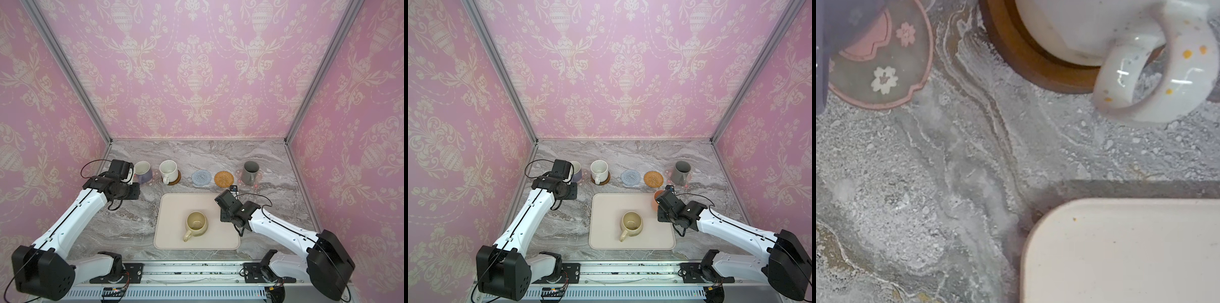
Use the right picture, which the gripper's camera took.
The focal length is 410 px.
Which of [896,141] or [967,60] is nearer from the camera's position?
[896,141]

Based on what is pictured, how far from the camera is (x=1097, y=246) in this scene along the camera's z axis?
258mm

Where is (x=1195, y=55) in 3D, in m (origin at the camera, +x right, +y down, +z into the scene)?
(0.053, -0.027, 0.173)

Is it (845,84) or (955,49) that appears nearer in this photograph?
(845,84)

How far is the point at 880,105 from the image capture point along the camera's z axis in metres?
0.225

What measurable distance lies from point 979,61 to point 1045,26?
4.1 cm

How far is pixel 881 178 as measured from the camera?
22.2 cm

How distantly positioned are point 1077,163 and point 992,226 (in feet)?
0.191

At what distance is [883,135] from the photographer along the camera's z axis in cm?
22.6

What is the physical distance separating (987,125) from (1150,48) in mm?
79

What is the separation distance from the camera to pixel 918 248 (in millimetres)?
224

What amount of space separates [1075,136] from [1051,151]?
1.6cm

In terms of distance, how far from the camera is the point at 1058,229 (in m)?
0.251

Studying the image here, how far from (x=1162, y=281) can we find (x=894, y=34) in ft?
0.648

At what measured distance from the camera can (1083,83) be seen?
0.260 metres

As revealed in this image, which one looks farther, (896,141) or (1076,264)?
(1076,264)

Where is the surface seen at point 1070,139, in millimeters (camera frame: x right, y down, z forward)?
(26, -5, 264)

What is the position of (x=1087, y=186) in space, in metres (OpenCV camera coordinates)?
(0.036, 0.020, 0.264)

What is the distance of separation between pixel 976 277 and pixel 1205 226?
13.1 centimetres

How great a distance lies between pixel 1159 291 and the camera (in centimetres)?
26.8

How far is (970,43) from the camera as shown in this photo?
25.1 cm
